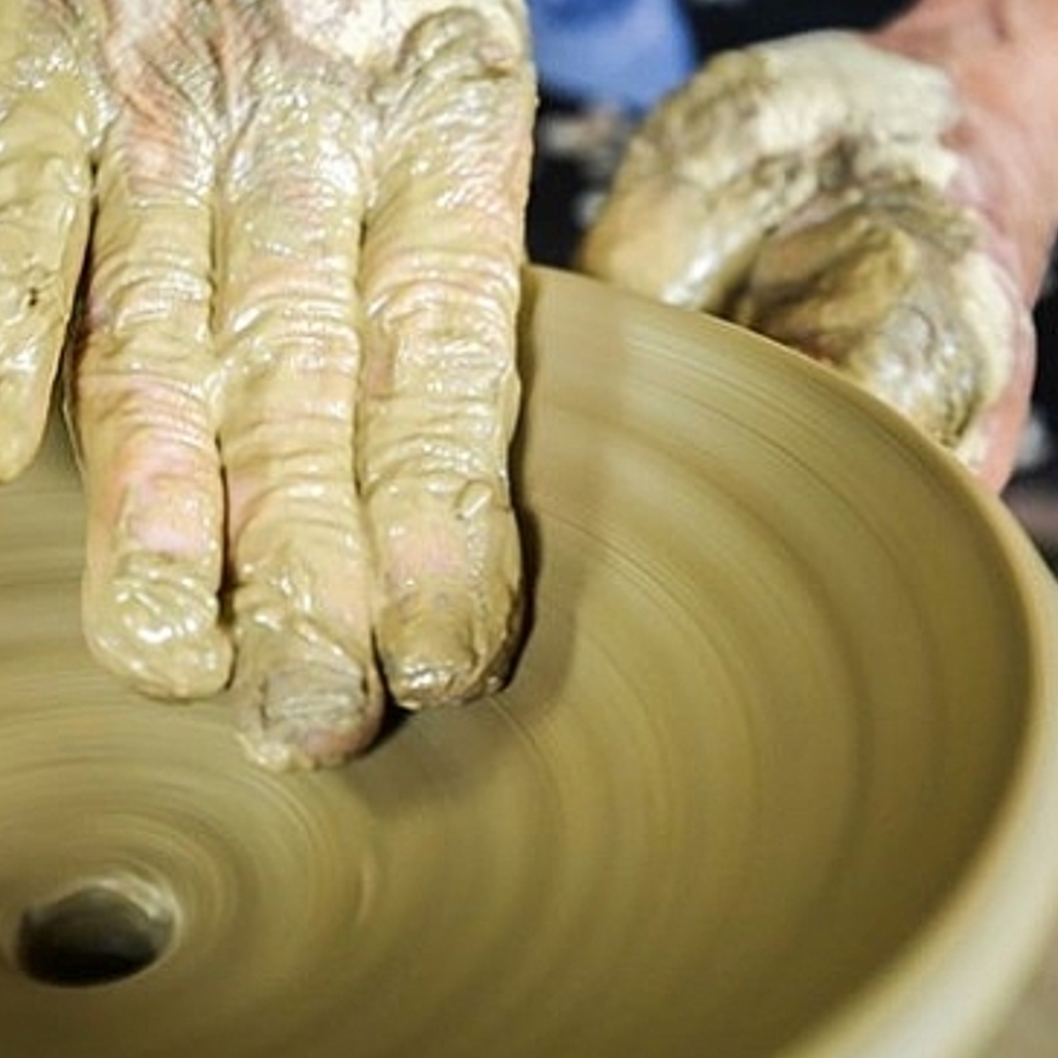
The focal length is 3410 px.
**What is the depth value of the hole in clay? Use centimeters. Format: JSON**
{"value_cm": 53.3}

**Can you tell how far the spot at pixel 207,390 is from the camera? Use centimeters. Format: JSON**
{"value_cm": 53.1}

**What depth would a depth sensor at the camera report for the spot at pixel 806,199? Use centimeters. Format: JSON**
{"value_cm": 60.6}

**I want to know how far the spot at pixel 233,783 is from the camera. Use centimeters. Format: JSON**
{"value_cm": 54.1}

